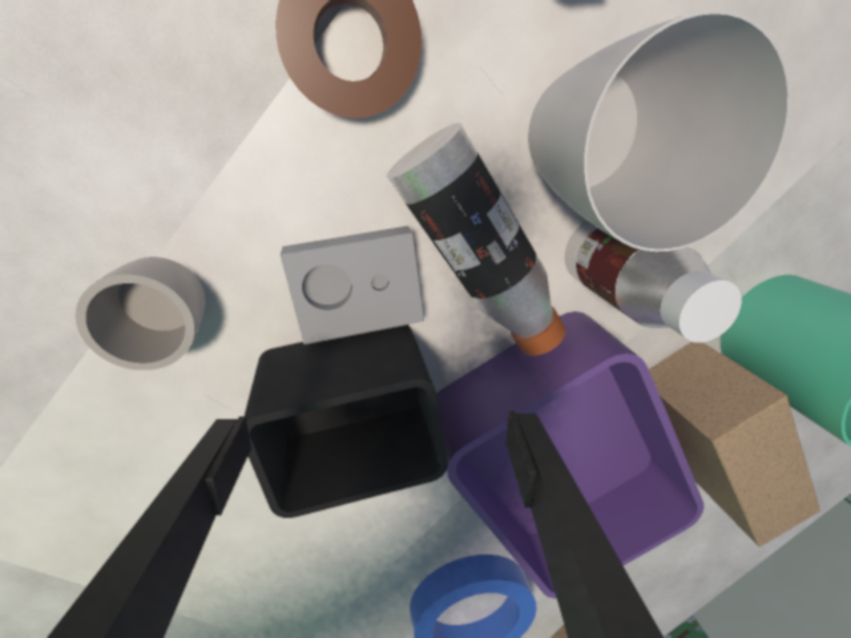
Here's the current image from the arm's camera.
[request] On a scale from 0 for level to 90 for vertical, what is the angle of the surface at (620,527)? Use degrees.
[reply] 90°.
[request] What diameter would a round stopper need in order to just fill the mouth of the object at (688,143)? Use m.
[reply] 0.09m.
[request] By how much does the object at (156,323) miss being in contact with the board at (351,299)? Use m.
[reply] 0.04m.
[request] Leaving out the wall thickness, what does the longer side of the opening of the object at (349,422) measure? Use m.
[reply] 0.09m.
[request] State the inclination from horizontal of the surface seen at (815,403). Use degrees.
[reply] 89°.
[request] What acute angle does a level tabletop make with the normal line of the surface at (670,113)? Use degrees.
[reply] 11°.
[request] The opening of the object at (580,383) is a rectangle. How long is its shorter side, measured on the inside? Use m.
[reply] 0.12m.
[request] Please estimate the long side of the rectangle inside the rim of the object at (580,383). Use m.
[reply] 0.17m.
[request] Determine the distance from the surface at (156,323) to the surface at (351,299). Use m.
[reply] 0.11m.
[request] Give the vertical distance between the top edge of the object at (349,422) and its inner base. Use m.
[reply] 0.06m.
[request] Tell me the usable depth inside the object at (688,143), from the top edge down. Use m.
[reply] 0.08m.
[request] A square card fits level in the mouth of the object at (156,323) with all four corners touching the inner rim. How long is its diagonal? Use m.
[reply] 0.04m.
